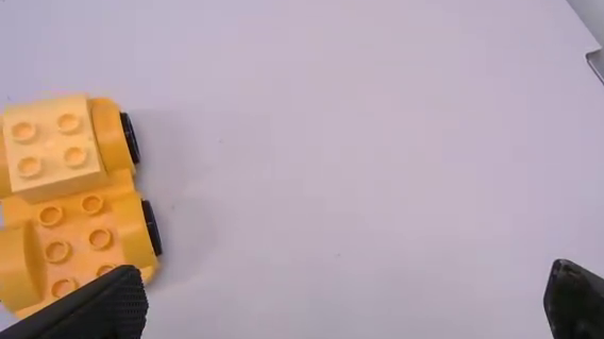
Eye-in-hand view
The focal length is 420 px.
Forward distance along the gripper's axis, fingertips to the yellow brick located at (50, 143)?
A: 83 mm B: 53 mm C: 34 mm D: 130 mm
A
Need to know: does aligning with the yellow brick located at (50, 143) require a leftward move of the jaws?
A: No B: Yes
B
